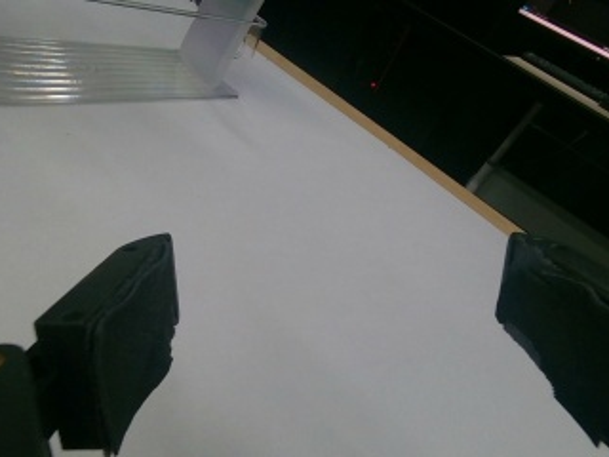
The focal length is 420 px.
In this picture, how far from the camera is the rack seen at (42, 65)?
~30.4 cm
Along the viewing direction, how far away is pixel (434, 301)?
~28.7 cm
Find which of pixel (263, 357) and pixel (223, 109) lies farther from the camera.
pixel (223, 109)
